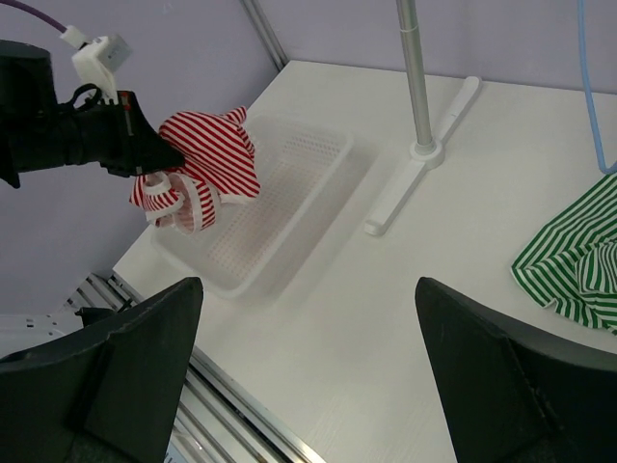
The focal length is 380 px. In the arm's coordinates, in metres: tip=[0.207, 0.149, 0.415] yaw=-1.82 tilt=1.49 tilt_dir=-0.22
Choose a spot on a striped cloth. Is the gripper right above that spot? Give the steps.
Striped cloth: pixel (183, 197)
Spot straight below the gripper: (433, 428)
Gap right in the picture ~ -0.251 m
Gap up in the picture ~ 0.266 m
Picture right, in the arm's axes = (cos(yaw), sin(yaw)) = (cos(-1.82), sin(-1.82)) = (-0.247, -0.969)
Picture up, in the arm's axes = (-sin(yaw), cos(yaw)) = (0.969, -0.247)
Move = gap right * picture right + gap up * picture up = -0.251 * (-0.247, -0.969) + 0.266 * (0.969, -0.247) = (0.320, 0.178) m
New position = tip + move = (0.207, 0.149) + (0.320, 0.178) = (0.527, 0.327) m
Length of the move = sqrt(0.320**2 + 0.178**2) = 0.366 m
Lined up (within 0.02 m)? 0.366 >= 0.02, so no
